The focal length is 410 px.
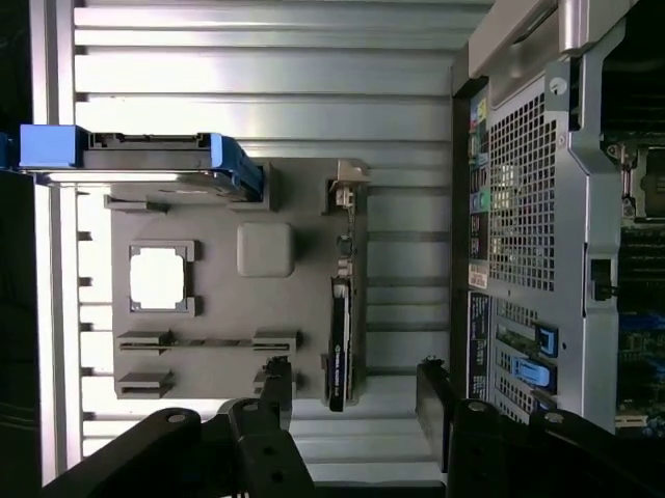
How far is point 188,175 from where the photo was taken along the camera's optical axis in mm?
203

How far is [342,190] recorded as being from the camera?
0.284 metres

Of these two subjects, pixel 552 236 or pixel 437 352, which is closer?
pixel 552 236

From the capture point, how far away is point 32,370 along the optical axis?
119.7cm

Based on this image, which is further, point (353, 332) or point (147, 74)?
point (147, 74)

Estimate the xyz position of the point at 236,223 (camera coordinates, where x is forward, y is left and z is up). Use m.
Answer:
(0.348, 0.081, 0.026)

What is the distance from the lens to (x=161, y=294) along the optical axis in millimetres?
334

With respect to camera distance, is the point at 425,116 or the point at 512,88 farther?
the point at 425,116

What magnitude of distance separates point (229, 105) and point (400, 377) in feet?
0.923

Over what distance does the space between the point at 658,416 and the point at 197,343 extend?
396mm

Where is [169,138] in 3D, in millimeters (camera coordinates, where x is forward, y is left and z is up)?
(199, 79, 57)

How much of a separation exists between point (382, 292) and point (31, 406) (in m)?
1.321

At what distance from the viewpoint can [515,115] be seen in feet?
0.859

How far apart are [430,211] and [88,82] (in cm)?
31.8

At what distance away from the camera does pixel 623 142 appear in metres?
0.337

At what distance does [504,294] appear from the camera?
0.276m

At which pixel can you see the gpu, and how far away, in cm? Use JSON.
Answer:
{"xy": [341, 341], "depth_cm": 27.8}

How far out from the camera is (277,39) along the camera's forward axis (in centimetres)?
35.0
